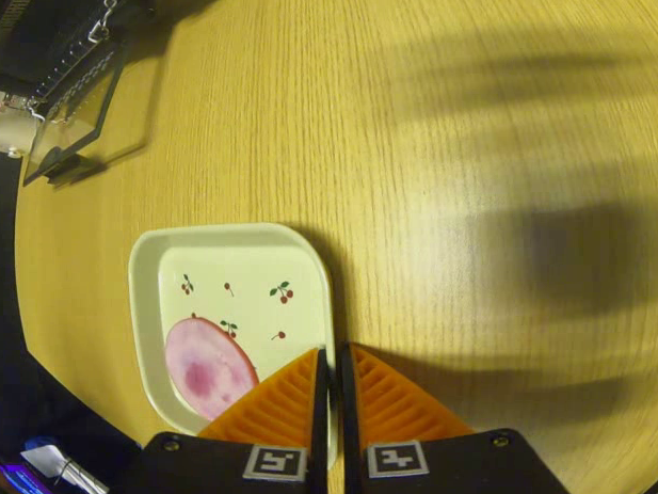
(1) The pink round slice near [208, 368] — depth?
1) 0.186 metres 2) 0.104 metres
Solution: 1)
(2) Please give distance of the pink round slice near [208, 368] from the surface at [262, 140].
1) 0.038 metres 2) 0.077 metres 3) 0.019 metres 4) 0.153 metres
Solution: 4)
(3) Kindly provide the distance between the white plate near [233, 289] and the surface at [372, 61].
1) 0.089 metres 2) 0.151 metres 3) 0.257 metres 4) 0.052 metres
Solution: 2)
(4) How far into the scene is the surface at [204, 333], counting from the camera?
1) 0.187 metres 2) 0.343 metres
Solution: 1)
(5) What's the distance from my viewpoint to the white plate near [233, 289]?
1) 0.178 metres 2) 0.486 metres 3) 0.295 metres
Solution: 1)
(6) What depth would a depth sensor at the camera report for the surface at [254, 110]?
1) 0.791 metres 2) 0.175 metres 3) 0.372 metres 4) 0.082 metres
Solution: 2)
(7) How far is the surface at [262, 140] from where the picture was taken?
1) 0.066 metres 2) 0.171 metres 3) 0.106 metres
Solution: 2)
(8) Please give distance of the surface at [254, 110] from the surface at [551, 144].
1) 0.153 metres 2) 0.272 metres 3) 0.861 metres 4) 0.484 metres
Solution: 1)
